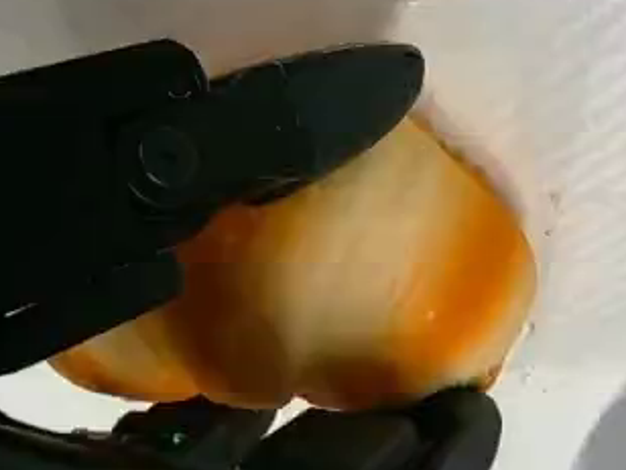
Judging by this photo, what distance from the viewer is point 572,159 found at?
0.150 m

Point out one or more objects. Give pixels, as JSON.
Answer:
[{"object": "bread", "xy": [340, 275]}]

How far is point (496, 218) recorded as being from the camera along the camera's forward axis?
14.4 cm

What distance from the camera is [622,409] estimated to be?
19.9 cm

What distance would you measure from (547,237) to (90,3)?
0.098m

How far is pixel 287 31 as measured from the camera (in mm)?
145

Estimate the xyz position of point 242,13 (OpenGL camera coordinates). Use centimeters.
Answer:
(-1.2, 3.8, -14.4)

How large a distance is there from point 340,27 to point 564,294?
3.03 inches

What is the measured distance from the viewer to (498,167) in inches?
6.08

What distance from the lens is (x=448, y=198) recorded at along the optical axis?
0.450ft

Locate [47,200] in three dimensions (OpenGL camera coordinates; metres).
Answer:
(-0.026, 0.003, -0.079)

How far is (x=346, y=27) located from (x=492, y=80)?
2.7 cm

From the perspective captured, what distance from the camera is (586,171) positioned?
152 millimetres

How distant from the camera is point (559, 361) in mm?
190

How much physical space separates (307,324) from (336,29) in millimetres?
54
